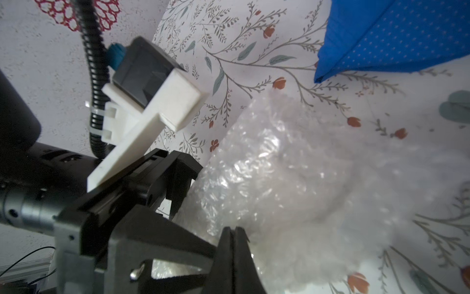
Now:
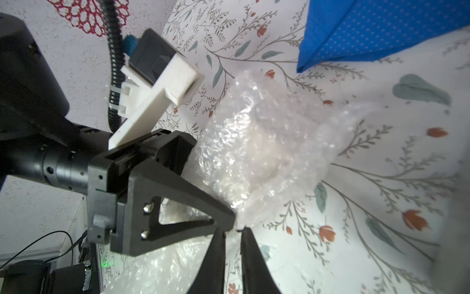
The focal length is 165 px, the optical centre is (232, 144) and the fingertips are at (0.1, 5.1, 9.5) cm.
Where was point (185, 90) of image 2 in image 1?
[185, 115]
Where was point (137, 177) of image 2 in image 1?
[121, 240]
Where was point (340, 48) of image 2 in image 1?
[370, 56]
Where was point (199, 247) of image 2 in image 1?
out of view
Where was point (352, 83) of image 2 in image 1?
[384, 98]
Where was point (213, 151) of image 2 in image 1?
[220, 198]
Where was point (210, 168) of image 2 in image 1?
[216, 215]
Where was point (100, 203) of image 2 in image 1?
[72, 269]
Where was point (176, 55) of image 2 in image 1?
[174, 72]
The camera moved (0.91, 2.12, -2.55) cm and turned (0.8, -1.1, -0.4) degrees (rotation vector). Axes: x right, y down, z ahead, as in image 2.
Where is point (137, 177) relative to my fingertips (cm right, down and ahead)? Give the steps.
In image 1: (121, 240)
Lens distortion: small
Without the rotation = (121, 240) rotated by (-0.8, 1.1, 0.4) degrees = (124, 241)
Shift in y = 241 - 177 = 64 px
Pixels from centre = 241 - 144 = 97 px
Depth = (focal length * move down - pixels from centre * move ahead) / shift = (165 * 2.12 - 97 * (-2.55)) / 64 = (349.8 - (-247.35)) / 64 = 597.15 / 64 = 9.3 cm
Right of the camera = (x - centre x) * depth / focal length = (137 - 232) * 9.3 / 165 = -5.4 cm
Down from the camera = (y - centre y) * depth / focal length = (177 - 144) * 9.3 / 165 = 1.9 cm
Offset = (right, down, depth) - fingertips = (-5.4, 1.9, 9.3) - (0.1, 5.1, 9.5) = (-5.5, -3.2, -0.2) cm
Would the fingertips close on that exact spot? no
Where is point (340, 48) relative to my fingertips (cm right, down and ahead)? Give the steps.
In image 1: (370, 56)
Lens distortion: small
Without the rotation = (370, 56) rotated by (-0.8, 1.1, 0.4) degrees = (375, 59)
Shift in x = 375 - 340 = 35 px
Pixels from centre = 375 - 232 = 143 px
Depth = (focal length * move right - pixels from centre * move ahead) / shift = (165 * 0.91 - 143 * (-2.55)) / 35 = (150.15 - (-364.65)) / 35 = 514.8 / 35 = 14.7 cm
Right of the camera ~ 9.6 cm
Down from the camera ~ -8.0 cm
Offset = (right, down, depth) - fingertips = (9.6, -8.0, 14.7) - (0.1, 5.1, 9.5) = (9.5, -13.1, 5.2) cm
Would the fingertips close on that exact spot? no
